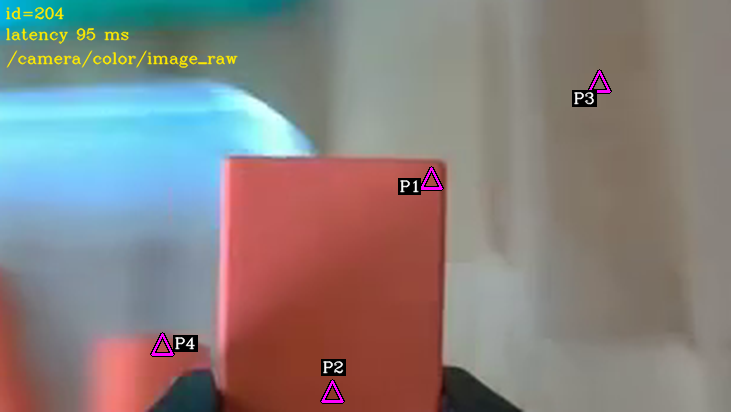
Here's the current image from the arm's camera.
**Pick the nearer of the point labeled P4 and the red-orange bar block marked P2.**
Going with the red-orange bar block marked P2.

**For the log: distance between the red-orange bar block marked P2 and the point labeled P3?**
About 6.6 inches apart.

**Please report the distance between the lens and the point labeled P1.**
Looks like 3.6 inches.

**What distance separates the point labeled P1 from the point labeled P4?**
Close to 4.1 inches.

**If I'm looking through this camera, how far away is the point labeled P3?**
Maybe 9.1 inches.

